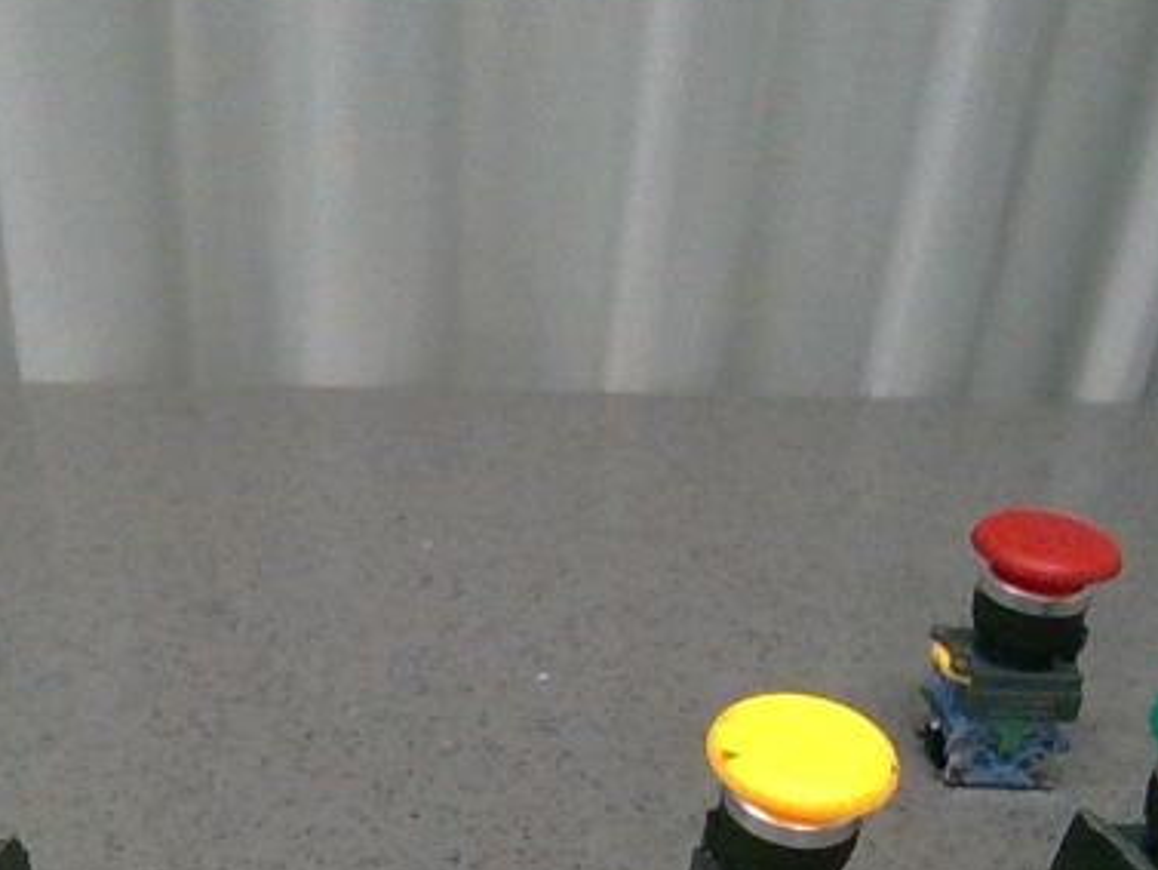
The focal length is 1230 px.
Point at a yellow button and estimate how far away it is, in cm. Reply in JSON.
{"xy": [800, 760], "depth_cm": 25.4}
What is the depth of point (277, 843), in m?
0.34
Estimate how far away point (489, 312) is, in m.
0.67
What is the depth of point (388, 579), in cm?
47.8
